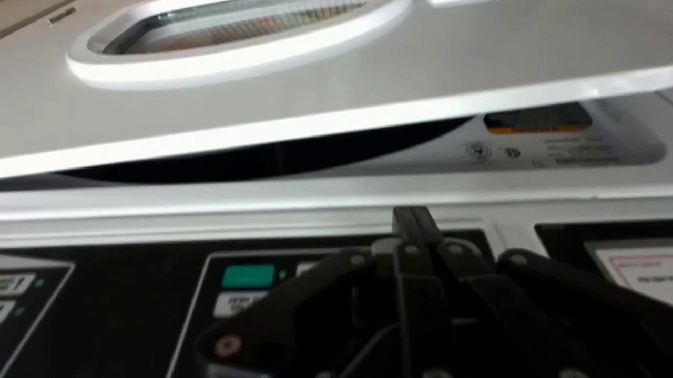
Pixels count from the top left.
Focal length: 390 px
[request] Give the pixel coordinates of a teal button.
[reply] column 248, row 275
[request] Where in the image can you see any strip?
[reply] column 126, row 294
